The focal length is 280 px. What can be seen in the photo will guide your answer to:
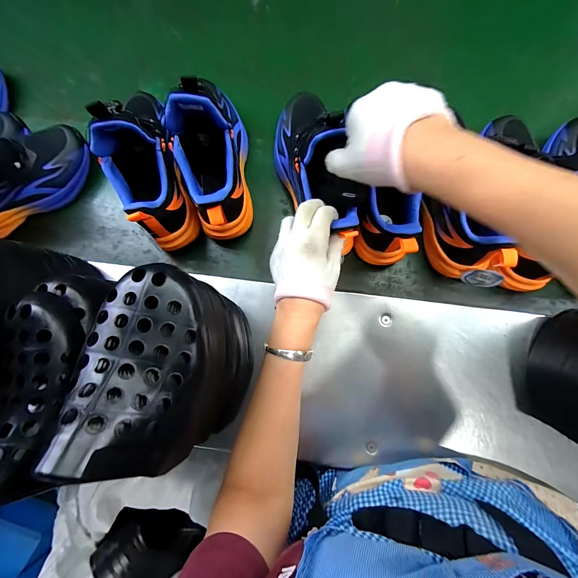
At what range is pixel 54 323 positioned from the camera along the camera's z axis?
0.223 meters

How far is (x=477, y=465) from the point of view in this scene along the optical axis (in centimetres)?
35.5

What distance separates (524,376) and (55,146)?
2.465 ft

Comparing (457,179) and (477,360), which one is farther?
(477,360)

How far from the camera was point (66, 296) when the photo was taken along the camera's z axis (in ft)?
0.787

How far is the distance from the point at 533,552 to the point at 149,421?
339 mm

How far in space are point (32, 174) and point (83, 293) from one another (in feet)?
1.028

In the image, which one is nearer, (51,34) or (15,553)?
(51,34)

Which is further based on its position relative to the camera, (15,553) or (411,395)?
(15,553)

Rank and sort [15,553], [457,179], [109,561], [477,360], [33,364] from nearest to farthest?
[457,179], [33,364], [477,360], [109,561], [15,553]

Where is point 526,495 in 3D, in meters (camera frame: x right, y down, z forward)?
(0.276, 0.240, 0.320)

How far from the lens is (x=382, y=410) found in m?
0.391

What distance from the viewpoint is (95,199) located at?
48.1cm

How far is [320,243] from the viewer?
12.06 inches

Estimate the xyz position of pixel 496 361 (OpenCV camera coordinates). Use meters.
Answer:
(0.286, 0.102, 0.388)

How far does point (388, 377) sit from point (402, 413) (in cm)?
5.0

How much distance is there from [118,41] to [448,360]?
75.9 centimetres

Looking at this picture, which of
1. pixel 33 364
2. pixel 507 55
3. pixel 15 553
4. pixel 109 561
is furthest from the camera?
pixel 15 553

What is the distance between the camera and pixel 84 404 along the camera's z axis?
17.9cm

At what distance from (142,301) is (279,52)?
0.522 m

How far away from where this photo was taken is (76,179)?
46.1 centimetres

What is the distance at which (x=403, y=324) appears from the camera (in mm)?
396

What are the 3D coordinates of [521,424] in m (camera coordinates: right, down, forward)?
(0.312, 0.182, 0.374)
